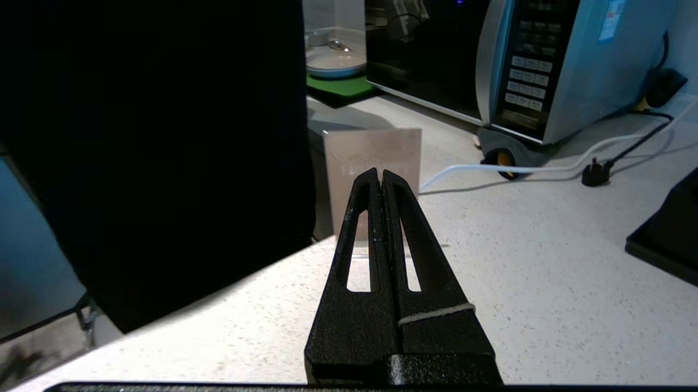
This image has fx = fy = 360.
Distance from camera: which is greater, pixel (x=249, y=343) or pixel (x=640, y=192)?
pixel (x=640, y=192)

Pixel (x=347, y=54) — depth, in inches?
43.5 in

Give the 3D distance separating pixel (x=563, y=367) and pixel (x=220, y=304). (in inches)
13.3 in

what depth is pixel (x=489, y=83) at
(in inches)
22.9 in

